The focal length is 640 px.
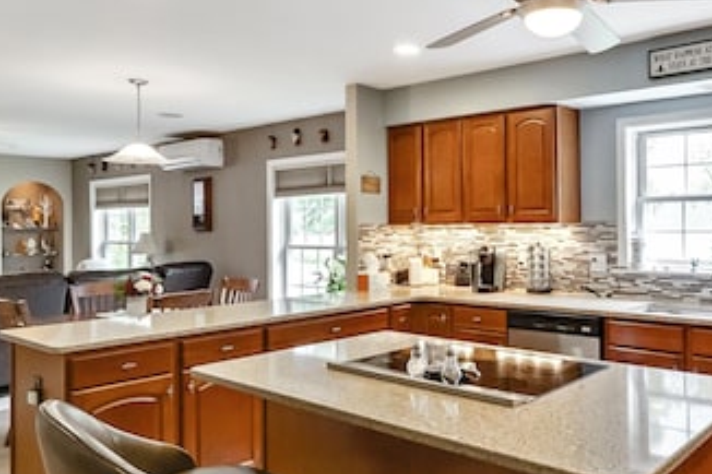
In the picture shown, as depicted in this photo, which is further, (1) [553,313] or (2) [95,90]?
(2) [95,90]

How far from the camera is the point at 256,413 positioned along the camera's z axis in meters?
3.53

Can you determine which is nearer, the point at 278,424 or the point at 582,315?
the point at 278,424

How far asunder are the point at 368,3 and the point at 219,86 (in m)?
2.32

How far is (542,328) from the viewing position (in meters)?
3.60

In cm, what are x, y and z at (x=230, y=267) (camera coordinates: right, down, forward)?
(-134, 34, 767)

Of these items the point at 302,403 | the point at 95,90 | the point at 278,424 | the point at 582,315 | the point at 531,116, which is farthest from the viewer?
the point at 95,90

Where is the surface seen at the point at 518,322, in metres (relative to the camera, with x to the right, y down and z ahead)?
(0.98, 0.51, 3.71)

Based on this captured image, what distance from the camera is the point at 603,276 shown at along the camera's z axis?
402cm

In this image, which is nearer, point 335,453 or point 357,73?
point 335,453

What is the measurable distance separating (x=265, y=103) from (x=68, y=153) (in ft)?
17.2

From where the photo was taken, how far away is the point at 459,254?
4.89 metres

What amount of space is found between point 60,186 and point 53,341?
27.2 feet

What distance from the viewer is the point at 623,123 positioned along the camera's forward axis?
390 centimetres

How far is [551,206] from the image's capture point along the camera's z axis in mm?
3952

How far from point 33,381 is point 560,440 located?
2.48 metres

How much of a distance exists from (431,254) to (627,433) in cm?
366

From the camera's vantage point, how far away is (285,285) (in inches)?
282

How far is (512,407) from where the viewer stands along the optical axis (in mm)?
1607

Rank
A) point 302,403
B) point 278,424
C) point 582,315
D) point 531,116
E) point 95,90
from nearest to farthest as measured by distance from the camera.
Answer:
point 302,403 < point 278,424 < point 582,315 < point 531,116 < point 95,90

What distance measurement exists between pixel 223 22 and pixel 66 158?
7783 mm

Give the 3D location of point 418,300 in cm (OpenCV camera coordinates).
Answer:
(43, 41, 421)

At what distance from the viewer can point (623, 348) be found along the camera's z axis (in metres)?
3.23
